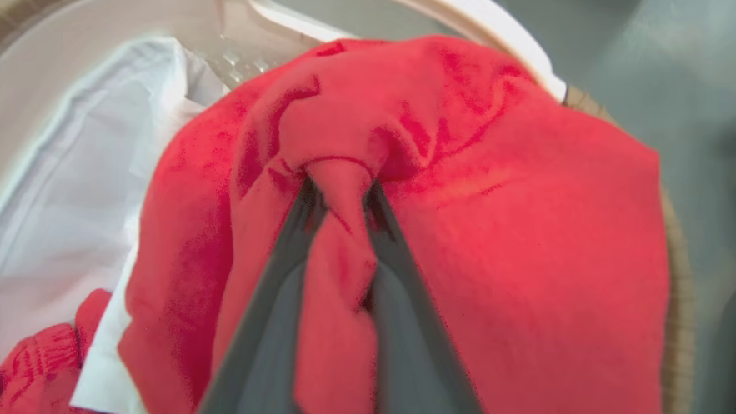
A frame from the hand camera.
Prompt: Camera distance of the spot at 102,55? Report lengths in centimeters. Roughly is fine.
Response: 13 centimeters, roughly.

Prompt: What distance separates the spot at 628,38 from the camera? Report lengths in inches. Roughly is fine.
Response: Maybe 13 inches.

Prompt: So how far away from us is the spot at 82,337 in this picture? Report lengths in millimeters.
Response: Somewhere near 159 millimeters.

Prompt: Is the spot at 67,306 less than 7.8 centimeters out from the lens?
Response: No.

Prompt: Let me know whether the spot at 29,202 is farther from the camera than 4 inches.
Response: Yes.

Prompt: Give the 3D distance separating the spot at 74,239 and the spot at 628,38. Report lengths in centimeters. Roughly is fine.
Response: Approximately 41 centimeters.

